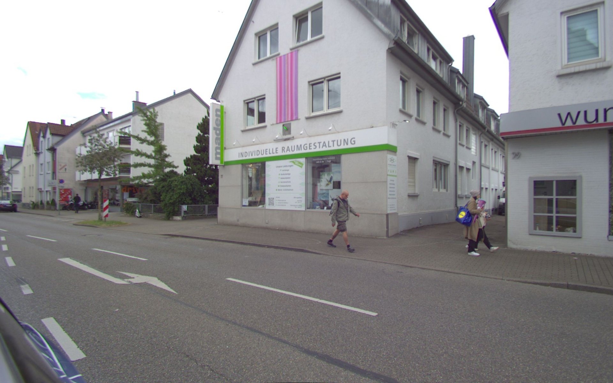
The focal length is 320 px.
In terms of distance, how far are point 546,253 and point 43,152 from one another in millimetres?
53124

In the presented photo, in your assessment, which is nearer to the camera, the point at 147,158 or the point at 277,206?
the point at 277,206

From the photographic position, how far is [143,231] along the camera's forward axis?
15439mm

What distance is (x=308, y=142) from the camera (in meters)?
13.2

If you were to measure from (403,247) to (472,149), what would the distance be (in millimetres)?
14885

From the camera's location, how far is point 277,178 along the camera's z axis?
47.0 ft

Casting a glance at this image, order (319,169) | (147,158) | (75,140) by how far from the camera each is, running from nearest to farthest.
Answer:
1. (319,169)
2. (147,158)
3. (75,140)

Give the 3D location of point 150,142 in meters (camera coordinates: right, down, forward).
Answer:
(-14.98, -4.67, 31.60)

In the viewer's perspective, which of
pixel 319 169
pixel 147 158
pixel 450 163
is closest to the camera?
pixel 319 169

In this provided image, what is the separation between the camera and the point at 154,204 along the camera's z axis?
2563 centimetres

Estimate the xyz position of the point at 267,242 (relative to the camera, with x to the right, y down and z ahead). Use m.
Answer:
(-1.15, 1.70, 10.72)

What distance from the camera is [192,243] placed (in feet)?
37.5

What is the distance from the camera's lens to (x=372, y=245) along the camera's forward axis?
385 inches

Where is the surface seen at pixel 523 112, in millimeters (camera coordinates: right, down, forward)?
(5634, -1932, 8092)

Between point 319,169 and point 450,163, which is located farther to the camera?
point 450,163

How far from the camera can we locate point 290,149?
1380 cm

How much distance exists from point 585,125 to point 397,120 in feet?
17.9

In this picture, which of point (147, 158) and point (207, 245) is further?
point (147, 158)

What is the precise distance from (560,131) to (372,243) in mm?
5630

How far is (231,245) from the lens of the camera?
10.8m

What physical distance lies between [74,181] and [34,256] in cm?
3699

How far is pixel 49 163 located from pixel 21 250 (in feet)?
129

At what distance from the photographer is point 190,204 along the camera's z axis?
20734mm
